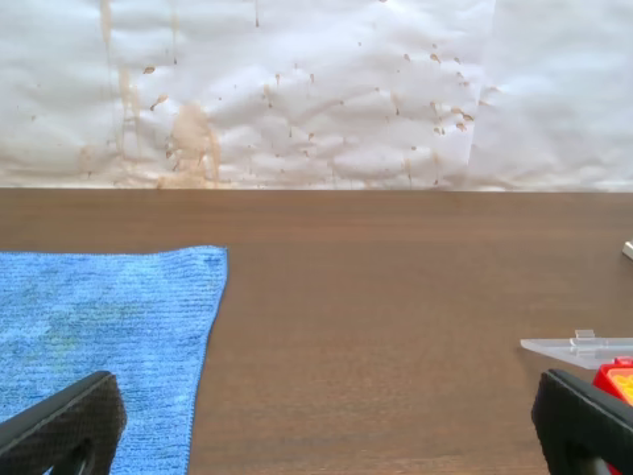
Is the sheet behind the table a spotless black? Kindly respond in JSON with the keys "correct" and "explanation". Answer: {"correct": false, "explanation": "The sheet behind the table is white and marked with brownish stains."}
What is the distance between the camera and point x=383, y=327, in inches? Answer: 14.6 inches
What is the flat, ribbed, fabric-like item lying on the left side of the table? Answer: A blue cloth.
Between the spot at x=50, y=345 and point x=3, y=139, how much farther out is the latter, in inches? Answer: 9.3 inches
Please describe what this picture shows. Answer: The picture shows a brown wooden-looking surface with a blue cloth on the left, a clear plastic item and part of a red and yellow object at the right, two dark gripper fingers at the lower corners, and a stained white sheet behind.
